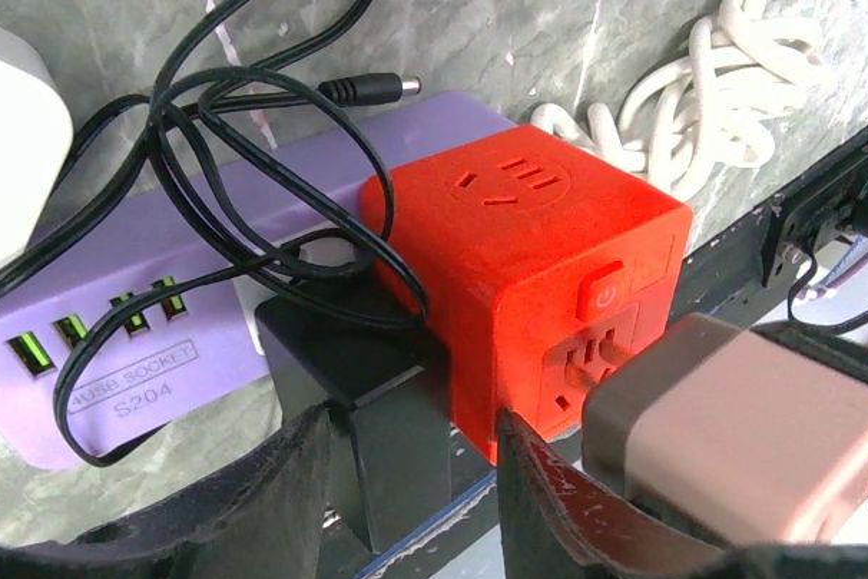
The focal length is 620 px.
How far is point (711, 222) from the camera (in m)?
0.344
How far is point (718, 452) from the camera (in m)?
0.105
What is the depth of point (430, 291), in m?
0.144
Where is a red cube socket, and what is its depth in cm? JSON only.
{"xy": [539, 237], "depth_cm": 13.4}
